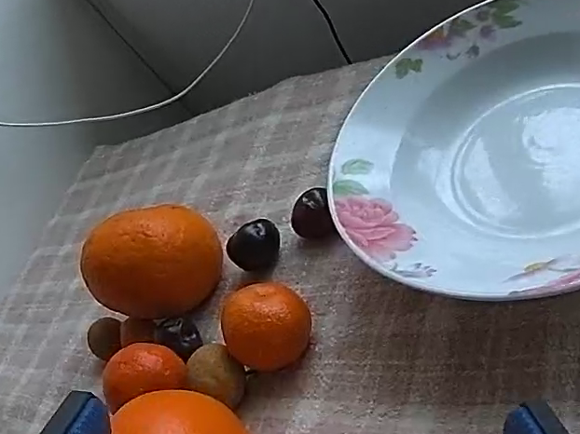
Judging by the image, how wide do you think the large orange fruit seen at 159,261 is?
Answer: 0.072 m
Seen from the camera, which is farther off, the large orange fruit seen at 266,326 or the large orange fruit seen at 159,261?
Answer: The large orange fruit seen at 159,261
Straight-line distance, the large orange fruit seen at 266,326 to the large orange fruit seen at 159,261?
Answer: 0.074 m
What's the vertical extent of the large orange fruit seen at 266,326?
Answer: 0.030 m
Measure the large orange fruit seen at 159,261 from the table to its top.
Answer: 0.058 m
